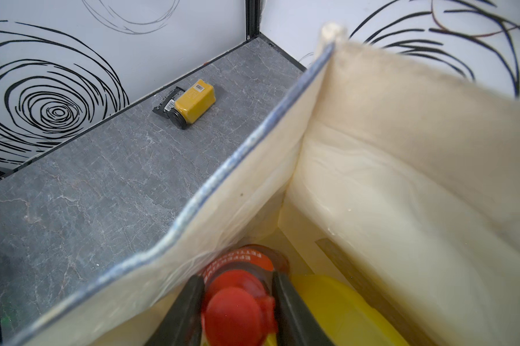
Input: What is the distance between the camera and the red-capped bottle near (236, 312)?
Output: 0.068 meters
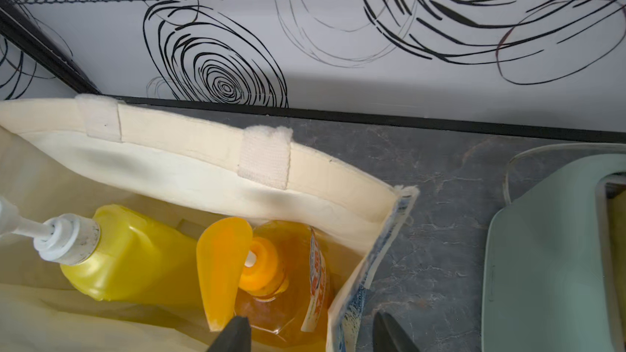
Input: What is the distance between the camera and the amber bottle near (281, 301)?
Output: 0.178 meters
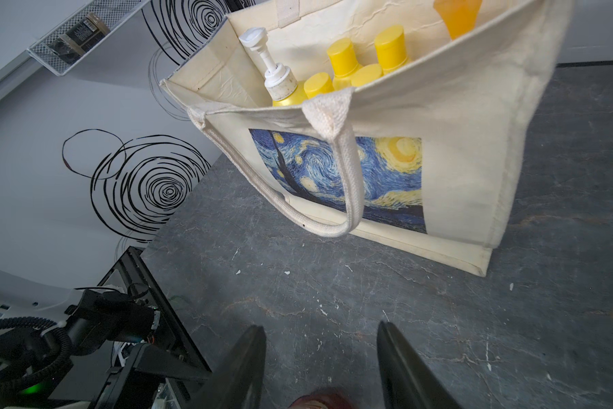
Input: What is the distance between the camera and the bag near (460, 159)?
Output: 0.168 meters
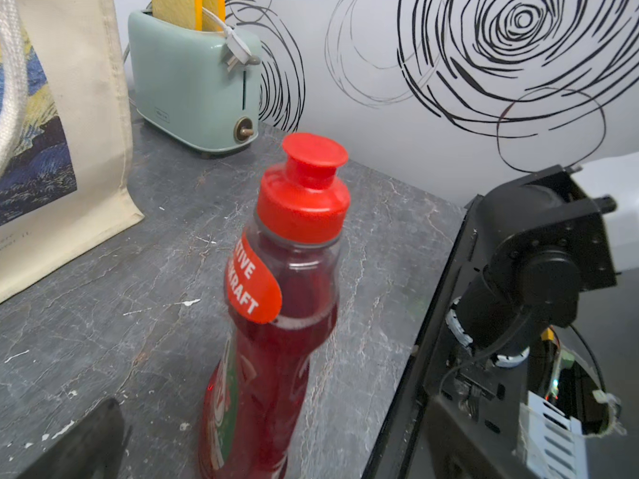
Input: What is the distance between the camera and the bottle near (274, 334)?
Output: 0.107 meters
